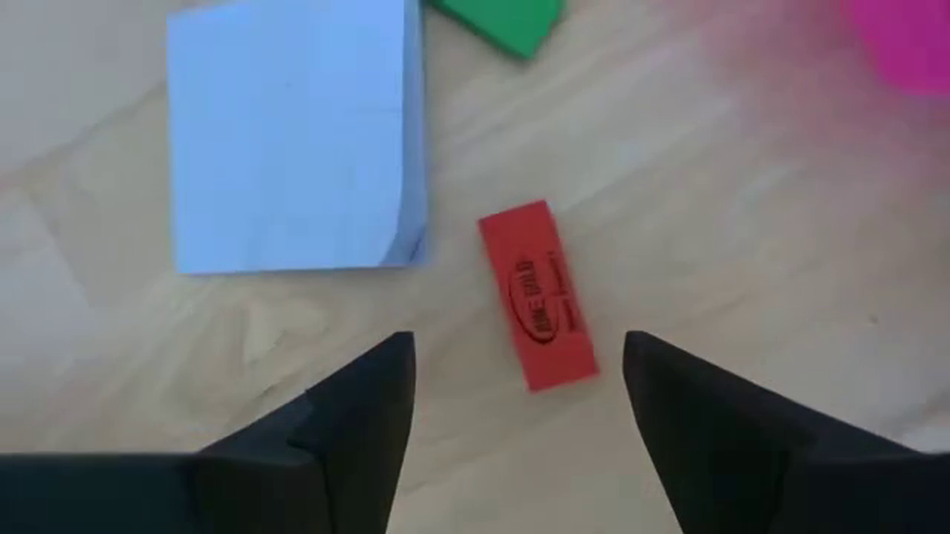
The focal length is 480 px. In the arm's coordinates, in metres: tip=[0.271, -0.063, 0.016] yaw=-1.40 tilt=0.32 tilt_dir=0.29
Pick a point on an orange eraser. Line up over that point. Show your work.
Orange eraser: at (520, 230)
Where the gripper would land: (519, 337)
Offset right in the image ≈ 0.000 m
Offset up in the image ≈ 0.029 m
Image right, in the arm's axes = (cos(yaw), sin(yaw)) = (cos(-1.40), sin(-1.40)) = (0.170, -0.985)
Image up, in the arm's axes = (-sin(yaw), cos(yaw)) = (0.985, 0.170)
Move = offset right * image right + offset up * image up = 0.000 * (0.170, -0.985) + 0.029 * (0.985, 0.170) = (0.029, 0.005) m
Goal = tip + move = (0.271, -0.063) + (0.029, 0.005) = (0.300, -0.058) m
Distance to move = sqrt(0.029^2 + 0.005^2) = 0.029 m
Lined up to begin with (within 0.02 m)? 0.029 >= 0.02, so no
